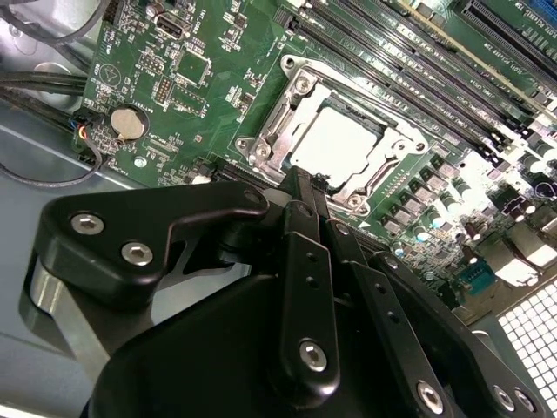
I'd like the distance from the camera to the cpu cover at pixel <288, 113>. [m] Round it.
0.20 m
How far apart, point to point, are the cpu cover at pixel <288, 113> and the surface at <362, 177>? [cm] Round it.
6 cm
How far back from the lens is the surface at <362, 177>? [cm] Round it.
22 cm
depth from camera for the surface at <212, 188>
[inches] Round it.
4 in
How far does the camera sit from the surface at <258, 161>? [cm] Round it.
22 cm
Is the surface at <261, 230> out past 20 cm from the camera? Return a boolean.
false
